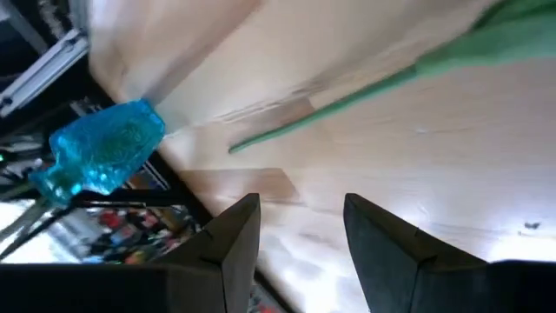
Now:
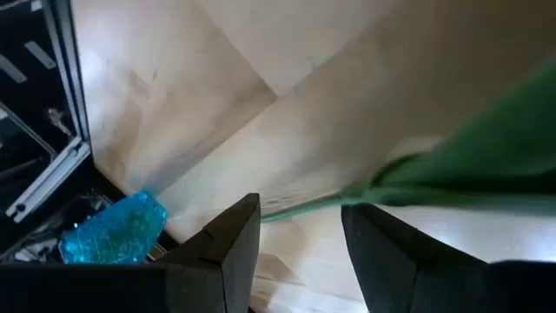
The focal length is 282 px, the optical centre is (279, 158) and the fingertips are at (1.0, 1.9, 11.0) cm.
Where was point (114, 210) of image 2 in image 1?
[110, 114]
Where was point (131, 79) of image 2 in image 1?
out of view
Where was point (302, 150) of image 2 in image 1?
out of view
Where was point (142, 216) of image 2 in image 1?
[139, 123]
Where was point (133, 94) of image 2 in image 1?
out of view
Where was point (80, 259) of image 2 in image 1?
[72, 155]
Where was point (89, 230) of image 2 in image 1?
[83, 130]
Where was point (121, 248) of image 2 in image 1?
[115, 152]
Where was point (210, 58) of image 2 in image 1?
out of view
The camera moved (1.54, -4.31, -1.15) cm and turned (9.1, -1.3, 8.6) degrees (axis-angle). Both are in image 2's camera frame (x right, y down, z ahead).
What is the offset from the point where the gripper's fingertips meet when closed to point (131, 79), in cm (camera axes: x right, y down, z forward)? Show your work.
In image 1: out of view, so can't triangulate
Estimated depth ≈ 14.3 cm
Right of the camera = (x - centre x) × depth / focal length = (131 - 279) × 14.3 / 282 = -7.5 cm
Down from the camera = (y - centre y) × depth / focal length = (79 - 158) × 14.3 / 282 = -4.0 cm
From the fingertips = (right, down, depth) - fingertips = (-7.5, -4.0, 14.3) - (1.0, 1.9, 11.0) = (-8.5, -5.9, 3.3) cm
Between the fingers? no
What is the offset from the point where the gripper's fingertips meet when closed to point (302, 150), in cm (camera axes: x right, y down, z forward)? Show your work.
In image 1: out of view, so can't triangulate
Estimated depth ≈ 10.3 cm
Right of the camera = (x - centre x) × depth / focal length = (302 - 279) × 10.3 / 282 = 0.8 cm
Down from the camera = (y - centre y) × depth / focal length = (150 - 158) × 10.3 / 282 = -0.3 cm
From the fingertips = (right, down, depth) - fingertips = (0.8, -0.3, 10.3) - (1.0, 1.9, 11.0) = (-0.2, -2.2, -0.7) cm
Between the fingers? no
